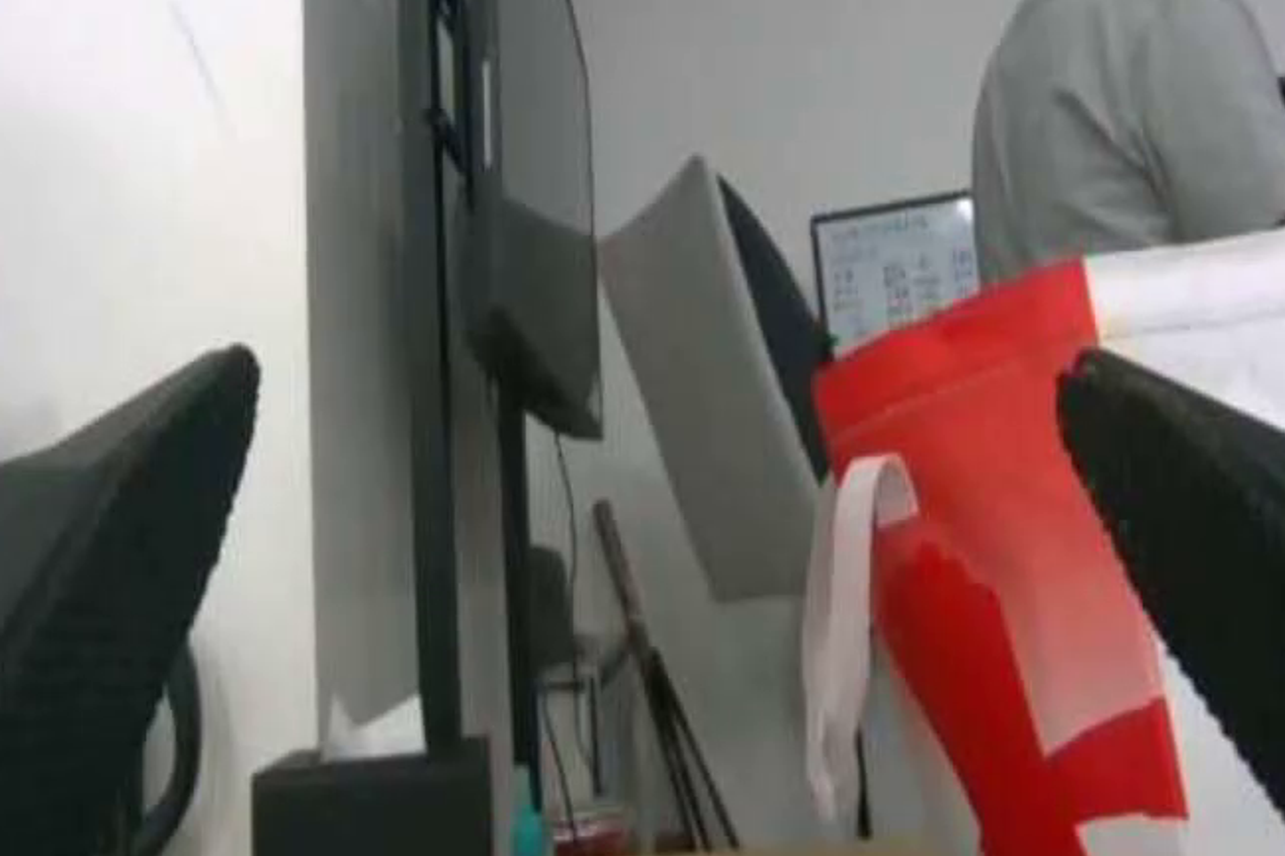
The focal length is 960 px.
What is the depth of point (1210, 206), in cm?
100.1
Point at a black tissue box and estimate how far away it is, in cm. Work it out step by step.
Pixel: (358, 835)
Endpoints: (251, 838), (490, 819)
Size in pixels = √((490 - 251)² + (838 - 819)²) = 240 px
True size ≈ 21.0 cm
Distance from the camera = focal length · true size / size in pixels = 960 · 21.0 / 240 = 84.0 cm
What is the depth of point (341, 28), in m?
1.171
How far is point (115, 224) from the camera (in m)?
1.077
